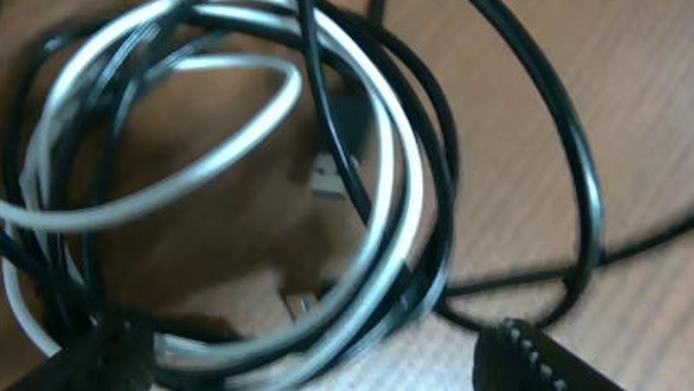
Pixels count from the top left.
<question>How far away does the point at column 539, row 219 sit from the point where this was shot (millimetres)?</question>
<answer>The z-distance from the camera to the point at column 539, row 219 is 199 mm.</answer>
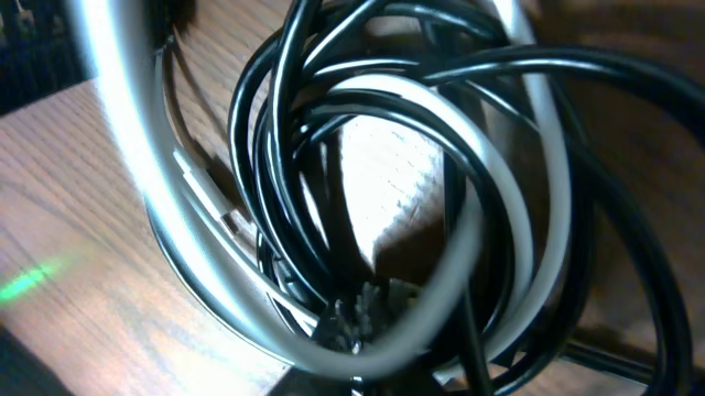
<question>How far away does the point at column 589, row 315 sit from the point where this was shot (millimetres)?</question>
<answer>The z-distance from the camera to the point at column 589, row 315 is 81 mm.</answer>
